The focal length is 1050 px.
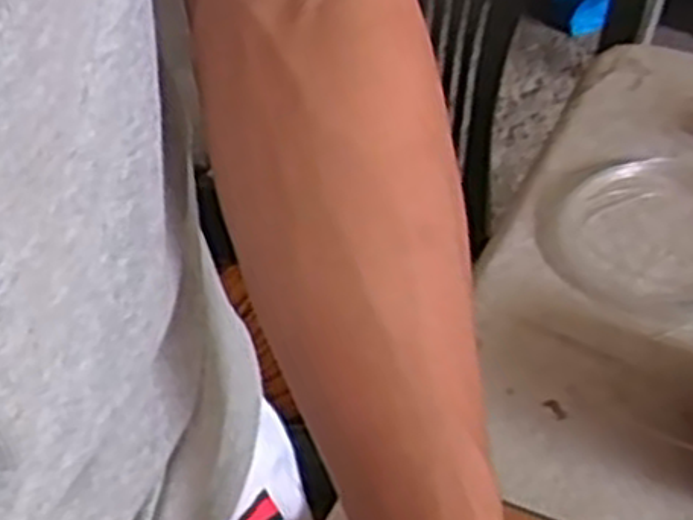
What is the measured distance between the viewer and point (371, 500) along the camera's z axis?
31.5 cm

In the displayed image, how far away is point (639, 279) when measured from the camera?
0.623 meters

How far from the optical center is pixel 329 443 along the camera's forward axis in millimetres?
323

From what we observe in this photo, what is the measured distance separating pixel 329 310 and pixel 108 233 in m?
0.070

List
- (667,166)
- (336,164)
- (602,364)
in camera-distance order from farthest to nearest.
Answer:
(667,166)
(602,364)
(336,164)

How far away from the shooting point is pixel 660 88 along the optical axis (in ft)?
2.640

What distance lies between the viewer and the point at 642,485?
49.4 centimetres

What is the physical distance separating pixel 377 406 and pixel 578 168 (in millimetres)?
456

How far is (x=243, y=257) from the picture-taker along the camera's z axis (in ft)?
1.099

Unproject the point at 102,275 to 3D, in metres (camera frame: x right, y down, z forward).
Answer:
(-0.072, 0.005, 0.314)

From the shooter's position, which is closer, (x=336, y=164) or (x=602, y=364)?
(x=336, y=164)

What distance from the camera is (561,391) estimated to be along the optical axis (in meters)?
0.540

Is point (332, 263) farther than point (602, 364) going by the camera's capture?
No

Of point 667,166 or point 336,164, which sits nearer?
point 336,164

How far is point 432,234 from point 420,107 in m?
0.040

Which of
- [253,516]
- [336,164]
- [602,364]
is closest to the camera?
[336,164]

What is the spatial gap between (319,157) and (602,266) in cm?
35.6

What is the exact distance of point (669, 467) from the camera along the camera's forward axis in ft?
1.650

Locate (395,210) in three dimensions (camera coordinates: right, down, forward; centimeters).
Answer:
(1.5, -1.5, 31.2)

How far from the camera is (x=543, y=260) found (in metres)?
0.627

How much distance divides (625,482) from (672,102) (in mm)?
391

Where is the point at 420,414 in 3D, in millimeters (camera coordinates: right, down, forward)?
(22, 46, 311)

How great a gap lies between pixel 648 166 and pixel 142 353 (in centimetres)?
47.3
